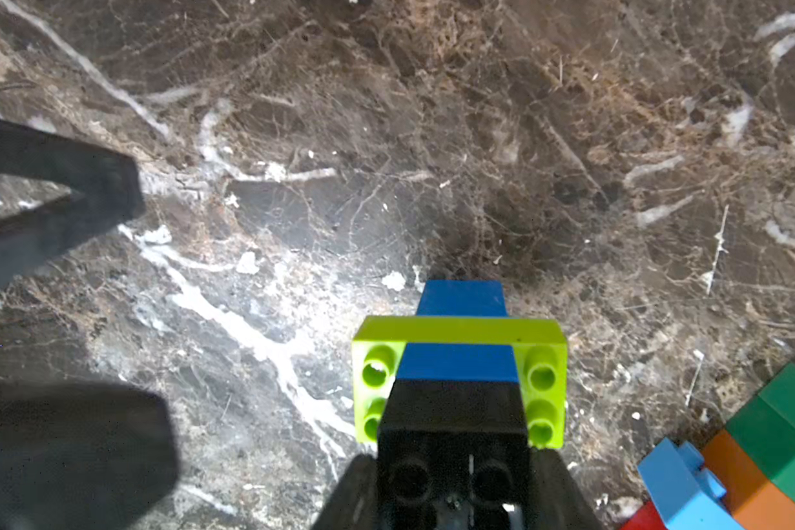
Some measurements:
1. State the gripper-frame displacement from the fingertips to the blue brick at (696,516).
1: 3.5 inches to the left; 3.0 inches down; 1.5 inches forward 2: 3.5 inches to the right; 3.0 inches down; 1.5 inches forward 3: 3.5 inches to the left; 3.0 inches up; 1.5 inches forward 4: 3.5 inches to the right; 3.0 inches up; 1.5 inches forward
2
